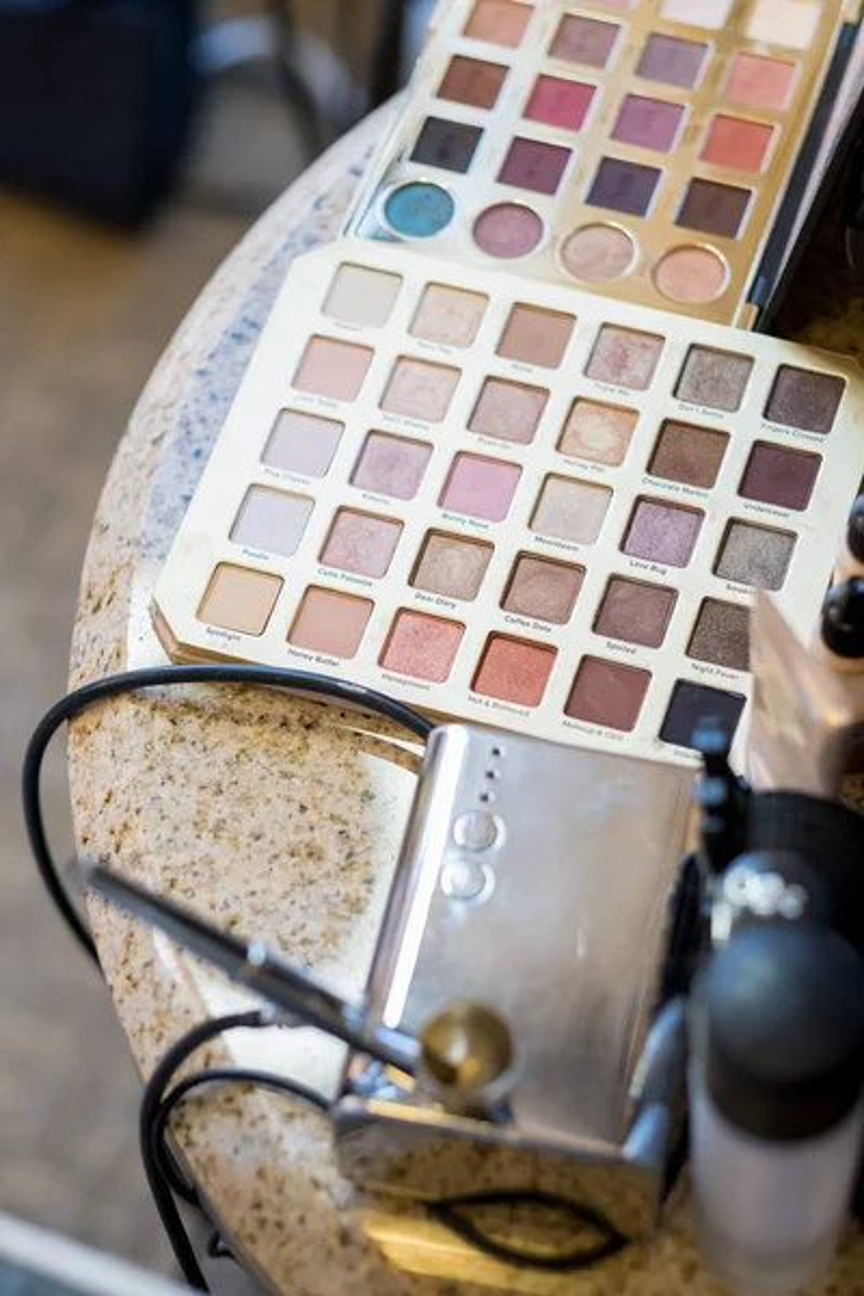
What's the distance to the eyeshadow pan at (698,711) from the camera position? 697mm
The pink eyeshadow pan at (361,543) to the eyeshadow pan at (698,711), how far? 108mm
Could you tell me how far apart the surface at (163,1098) and the surface at (476,975) really are? 89mm
Which is farther from the spot the photo was taken from, the surface at (163,1098) or the surface at (309,303)? the surface at (309,303)
Under 1000mm from the camera, the pink eyeshadow pan at (361,543)? yes
depth of the surface at (476,975) 630mm
How far does the camera sit from the surface at (569,791)? 654mm
